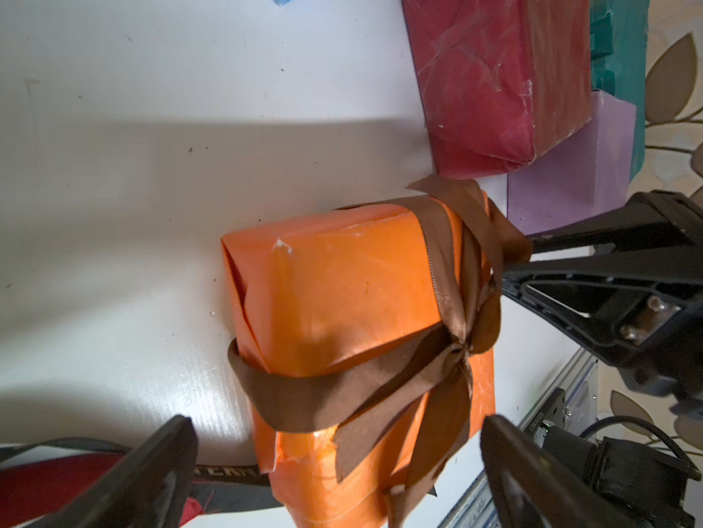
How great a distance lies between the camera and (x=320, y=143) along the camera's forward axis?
0.186 metres

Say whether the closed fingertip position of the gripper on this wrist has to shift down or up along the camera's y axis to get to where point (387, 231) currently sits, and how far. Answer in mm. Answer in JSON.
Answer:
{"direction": "up", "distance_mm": 63}

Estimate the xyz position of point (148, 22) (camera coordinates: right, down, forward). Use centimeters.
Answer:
(-9.1, -10.1, 12.8)

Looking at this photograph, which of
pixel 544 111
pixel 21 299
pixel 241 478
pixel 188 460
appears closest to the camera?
pixel 188 460

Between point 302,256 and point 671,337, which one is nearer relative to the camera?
point 302,256

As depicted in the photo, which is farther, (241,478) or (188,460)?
(241,478)

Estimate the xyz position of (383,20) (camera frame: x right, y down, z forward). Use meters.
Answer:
(0.023, -0.162, 0.211)

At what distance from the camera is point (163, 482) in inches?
3.03

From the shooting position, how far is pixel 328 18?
0.183 metres

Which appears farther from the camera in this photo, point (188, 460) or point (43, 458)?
point (43, 458)

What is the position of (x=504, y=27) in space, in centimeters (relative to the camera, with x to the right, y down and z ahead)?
(9.3, -13.4, 18.3)

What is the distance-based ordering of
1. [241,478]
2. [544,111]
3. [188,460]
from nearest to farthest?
[188,460], [241,478], [544,111]

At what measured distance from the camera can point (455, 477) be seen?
32.2cm

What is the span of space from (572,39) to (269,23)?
0.728ft

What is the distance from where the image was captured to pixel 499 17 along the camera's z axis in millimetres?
182

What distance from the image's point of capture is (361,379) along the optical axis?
0.379 ft

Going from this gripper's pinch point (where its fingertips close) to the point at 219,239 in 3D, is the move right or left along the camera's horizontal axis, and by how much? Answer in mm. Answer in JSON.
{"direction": "left", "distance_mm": 67}

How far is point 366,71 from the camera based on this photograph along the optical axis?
0.672 ft

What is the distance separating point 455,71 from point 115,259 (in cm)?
23.2

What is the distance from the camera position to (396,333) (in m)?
0.126

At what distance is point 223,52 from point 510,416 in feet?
1.544

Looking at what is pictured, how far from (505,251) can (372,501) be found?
14.4 cm

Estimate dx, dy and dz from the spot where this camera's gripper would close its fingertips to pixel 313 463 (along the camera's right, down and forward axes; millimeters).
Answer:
(-11, 21, 17)

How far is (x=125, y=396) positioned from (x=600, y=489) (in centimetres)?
49.8

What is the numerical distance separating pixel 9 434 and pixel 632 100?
0.676 meters

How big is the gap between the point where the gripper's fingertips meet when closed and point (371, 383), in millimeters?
26

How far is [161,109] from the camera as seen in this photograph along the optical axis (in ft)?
0.437
